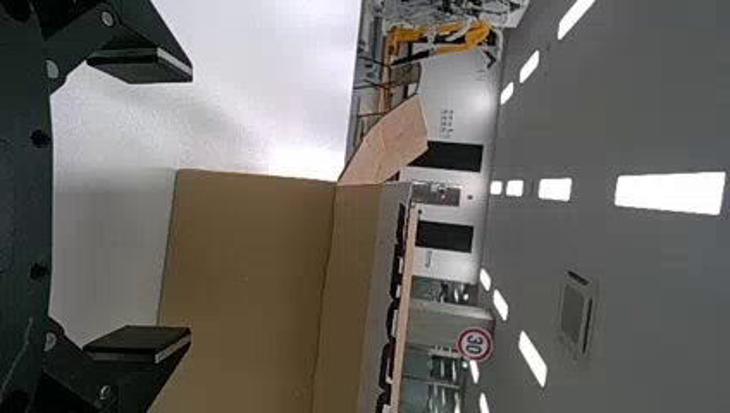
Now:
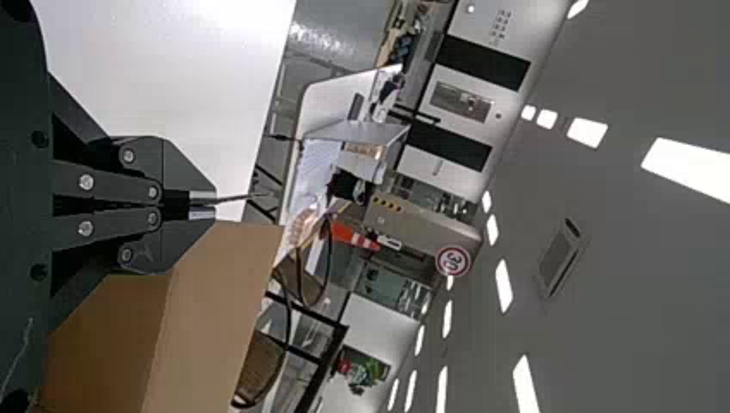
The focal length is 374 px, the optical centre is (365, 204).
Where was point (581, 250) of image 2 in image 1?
[594, 298]
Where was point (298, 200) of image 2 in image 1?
hidden
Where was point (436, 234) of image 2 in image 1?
[447, 324]
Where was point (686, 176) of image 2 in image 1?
[656, 201]
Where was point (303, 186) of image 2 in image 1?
hidden
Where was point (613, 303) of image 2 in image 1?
[648, 339]
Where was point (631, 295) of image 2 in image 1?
[660, 324]
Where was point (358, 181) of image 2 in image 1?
hidden
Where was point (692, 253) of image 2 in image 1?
[696, 266]
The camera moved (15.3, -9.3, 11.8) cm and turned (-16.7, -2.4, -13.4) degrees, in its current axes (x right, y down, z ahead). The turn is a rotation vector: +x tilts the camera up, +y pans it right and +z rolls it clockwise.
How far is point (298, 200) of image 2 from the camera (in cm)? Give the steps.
In image 1: hidden, so can't triangulate
Depth ≈ 115.6 cm
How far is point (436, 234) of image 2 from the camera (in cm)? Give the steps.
In image 1: (447, 324)
Lens distortion: small
Without the rotation = (447, 324) rotated by (16.7, 2.4, 13.4) degrees = (442, 229)
Shift in x = 442 − 436 = 6 px, too small to triangulate
Depth ≈ 815.8 cm
